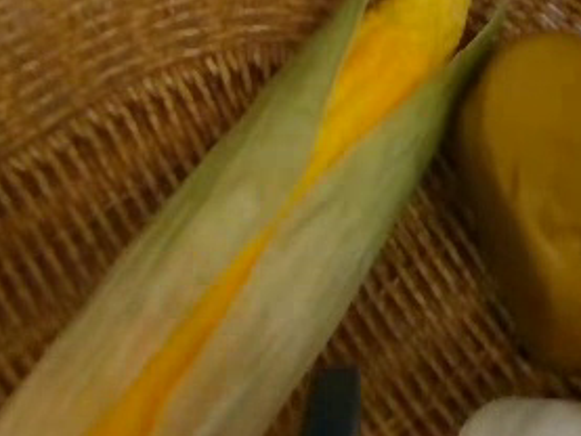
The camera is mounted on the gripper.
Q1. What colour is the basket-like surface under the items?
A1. Brown

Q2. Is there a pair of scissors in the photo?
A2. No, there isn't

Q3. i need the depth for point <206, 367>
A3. about 11.4 inches

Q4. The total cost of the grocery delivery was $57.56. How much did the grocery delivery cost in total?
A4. The grocery delivery cost $57.56 in total.

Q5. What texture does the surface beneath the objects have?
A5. Woven, like wicker

